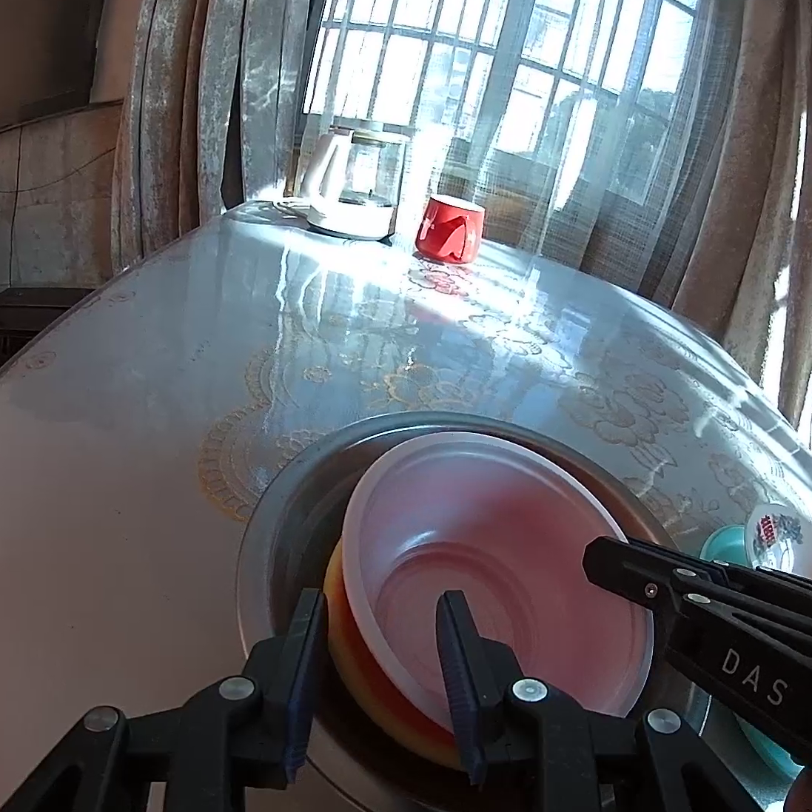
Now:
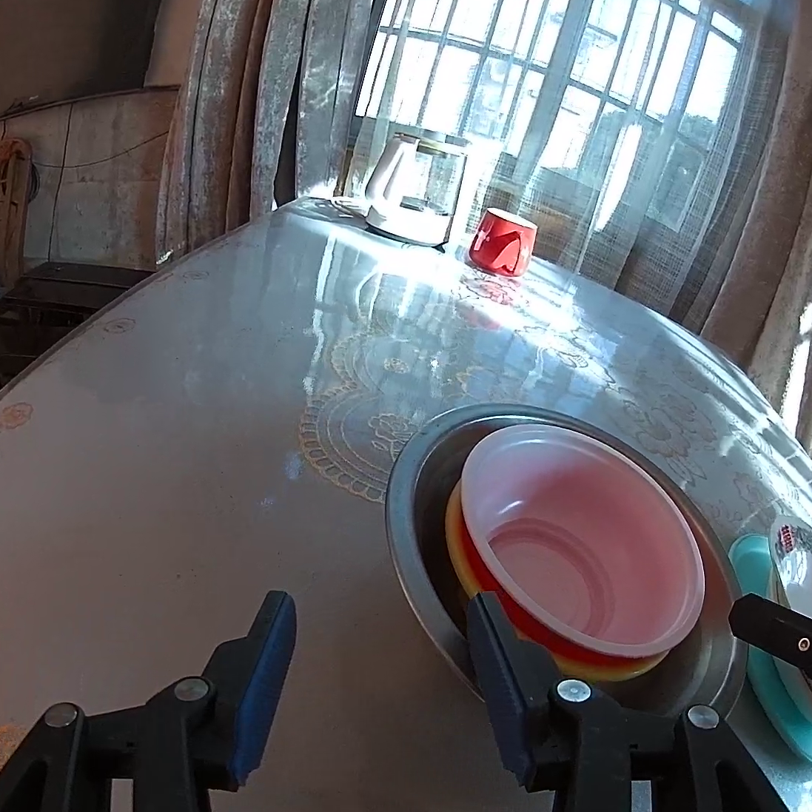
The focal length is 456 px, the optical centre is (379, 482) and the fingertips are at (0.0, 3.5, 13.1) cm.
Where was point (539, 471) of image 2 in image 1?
[445, 487]
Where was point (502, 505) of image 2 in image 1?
[402, 531]
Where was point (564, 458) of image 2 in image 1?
[471, 473]
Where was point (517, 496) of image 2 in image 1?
[421, 519]
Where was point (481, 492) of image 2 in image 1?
[374, 520]
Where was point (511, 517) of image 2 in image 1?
[416, 543]
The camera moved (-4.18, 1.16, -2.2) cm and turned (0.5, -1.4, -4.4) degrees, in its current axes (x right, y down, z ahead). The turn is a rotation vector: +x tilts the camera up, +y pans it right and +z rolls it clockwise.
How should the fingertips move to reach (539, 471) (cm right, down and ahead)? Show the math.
Same point in image 1: (445, 487)
Lens distortion: too large to triangulate
Depth ≈ 19.5 cm
Right of the camera ≈ 7.1 cm
Down from the camera ≈ -0.5 cm
From the fingertips = (right, down, depth) - fingertips = (7.1, -0.5, 19.5) - (0.0, 3.5, 13.1) = (7.1, -4.0, 6.4) cm
Between the fingers? no
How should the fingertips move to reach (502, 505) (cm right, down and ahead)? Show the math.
Same point in image 1: (402, 531)
Lens distortion: small
Without the rotation = (402, 531) rotated by (-0.5, 1.4, 4.4) degrees = (409, 537)
Shift in x = 409 - 502 = -93 px
Pixels from centre = 409 - 379 = 30 px
Depth = (focal length · move right - pixels from centre · move ahead) / shift = (456 · (-4.18) - 30 · (-2.2)) / (-93) = (-1906.08 - (-66)) / (-93) = -1840.08 / (-93) = 19.8 cm
Right of the camera ≈ 5.5 cm
Down from the camera ≈ 1.0 cm
From the fingertips = (right, down, depth) - fingertips = (5.5, 1.0, 19.8) - (0.0, 3.5, 13.1) = (5.5, -2.5, 6.7) cm
Between the fingers? no
